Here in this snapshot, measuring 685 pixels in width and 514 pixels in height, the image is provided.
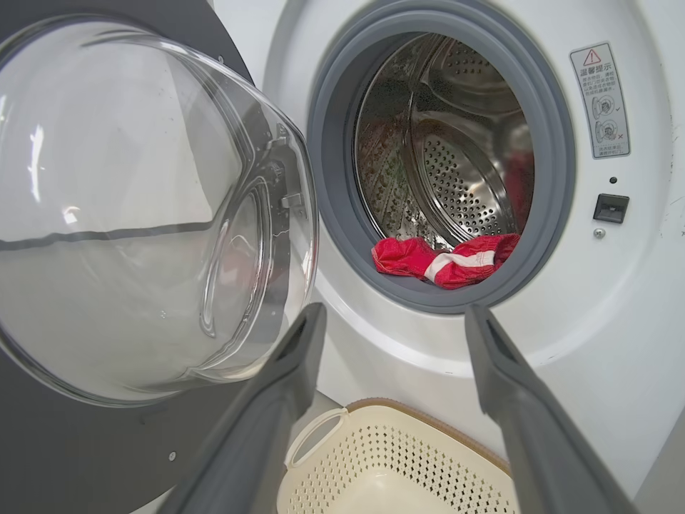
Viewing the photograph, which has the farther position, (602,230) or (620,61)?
(602,230)

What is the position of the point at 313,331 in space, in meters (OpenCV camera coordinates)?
(-0.008, 0.020, 0.093)

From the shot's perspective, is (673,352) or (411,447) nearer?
(673,352)

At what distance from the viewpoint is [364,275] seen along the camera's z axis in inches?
20.09

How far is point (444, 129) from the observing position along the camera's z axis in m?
0.737

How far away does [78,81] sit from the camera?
229 mm

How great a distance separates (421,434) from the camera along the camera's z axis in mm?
495

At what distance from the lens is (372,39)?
371 millimetres

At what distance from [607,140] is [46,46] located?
376mm

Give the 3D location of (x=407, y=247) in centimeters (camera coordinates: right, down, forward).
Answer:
(9.5, -1.5, 51.9)

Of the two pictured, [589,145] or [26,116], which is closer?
[26,116]

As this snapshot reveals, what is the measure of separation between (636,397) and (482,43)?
1.122ft

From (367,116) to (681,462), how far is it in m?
0.763

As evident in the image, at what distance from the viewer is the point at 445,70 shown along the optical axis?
68.0cm

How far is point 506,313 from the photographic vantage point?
0.367 m

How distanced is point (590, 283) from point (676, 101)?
153mm

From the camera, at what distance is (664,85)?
0.688 feet
